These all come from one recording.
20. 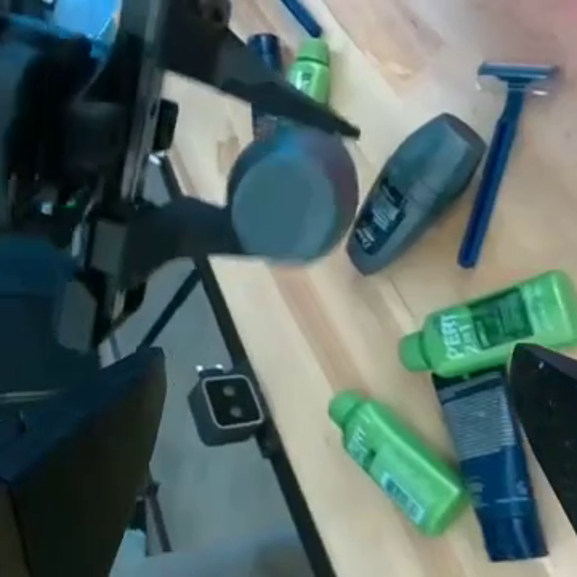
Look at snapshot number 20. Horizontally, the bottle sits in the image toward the right.
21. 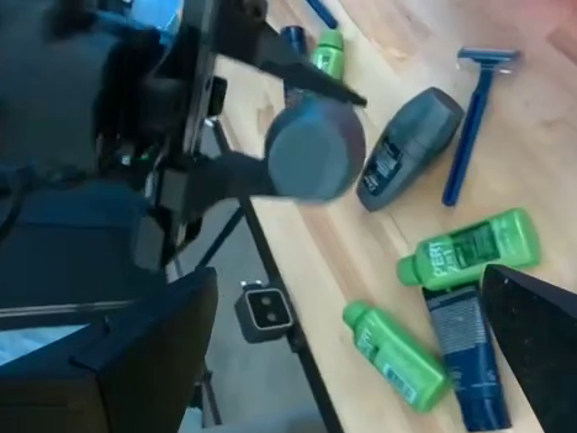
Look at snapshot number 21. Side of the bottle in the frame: right.
